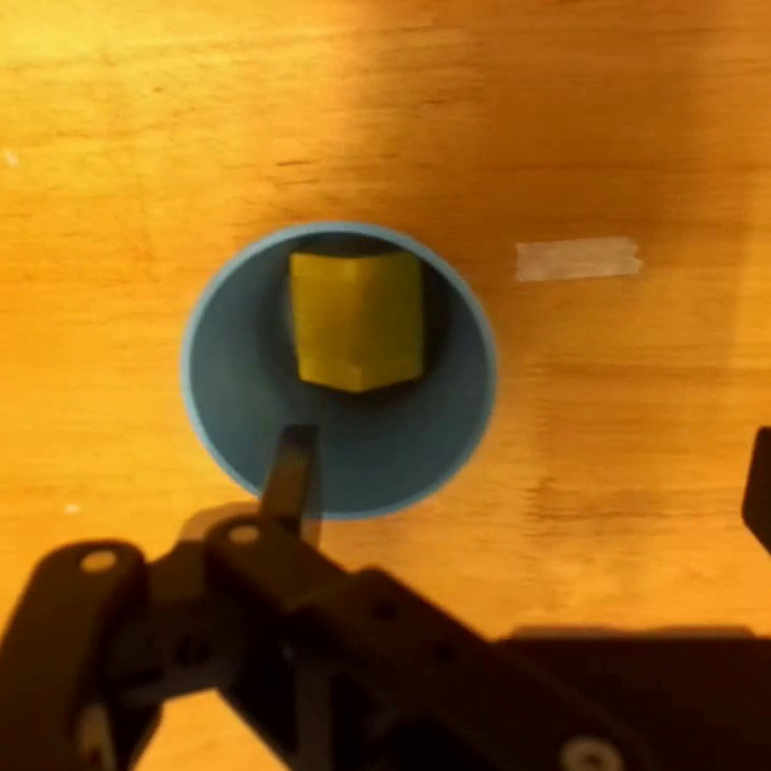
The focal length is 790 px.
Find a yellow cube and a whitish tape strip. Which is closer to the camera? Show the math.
Yellow cube: pixel (355, 293), depth ≈ 24.2 cm
Whitish tape strip: pixel (595, 257), depth ≈ 27.1 cm
Depths: 24.2 < 27.1
Answer: yellow cube
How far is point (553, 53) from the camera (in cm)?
25.2
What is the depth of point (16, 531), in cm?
31.6
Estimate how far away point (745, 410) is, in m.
0.29
